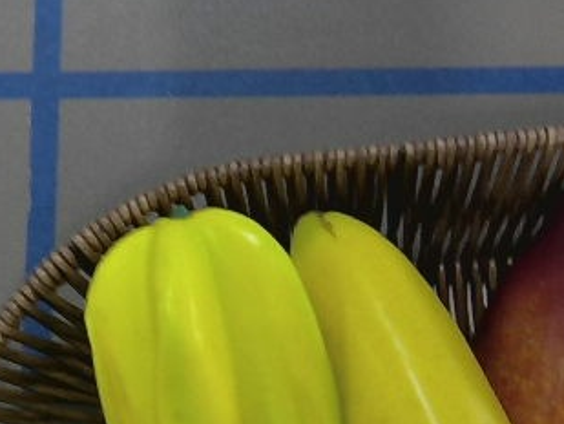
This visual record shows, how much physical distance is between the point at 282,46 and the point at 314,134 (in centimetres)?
3.4

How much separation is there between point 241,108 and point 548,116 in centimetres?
10.9

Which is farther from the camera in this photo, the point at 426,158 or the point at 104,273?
the point at 426,158

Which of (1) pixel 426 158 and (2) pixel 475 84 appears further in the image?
(2) pixel 475 84

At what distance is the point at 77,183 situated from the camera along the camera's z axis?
29.6 cm

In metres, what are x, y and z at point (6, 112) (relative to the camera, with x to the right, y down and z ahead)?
(-0.099, -0.036, 0.299)

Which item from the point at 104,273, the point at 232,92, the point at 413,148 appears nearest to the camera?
the point at 104,273

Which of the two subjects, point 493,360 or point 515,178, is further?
point 515,178

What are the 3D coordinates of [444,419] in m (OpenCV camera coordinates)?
(0.040, 0.051, 0.209)

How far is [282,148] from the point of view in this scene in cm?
30.3

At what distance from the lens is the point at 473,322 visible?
0.289 metres

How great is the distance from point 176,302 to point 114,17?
13.8 cm

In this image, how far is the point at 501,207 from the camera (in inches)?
11.00

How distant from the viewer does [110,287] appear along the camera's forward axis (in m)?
0.229

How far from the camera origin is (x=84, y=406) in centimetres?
27.0

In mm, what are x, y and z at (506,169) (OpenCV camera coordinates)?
(69, -13, 267)

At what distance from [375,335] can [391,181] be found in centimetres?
6.2

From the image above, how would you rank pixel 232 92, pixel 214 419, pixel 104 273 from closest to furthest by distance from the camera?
1. pixel 214 419
2. pixel 104 273
3. pixel 232 92

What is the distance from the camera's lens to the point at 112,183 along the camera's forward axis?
0.297 meters

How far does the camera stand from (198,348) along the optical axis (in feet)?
0.681

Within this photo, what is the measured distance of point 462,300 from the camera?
0.291 meters
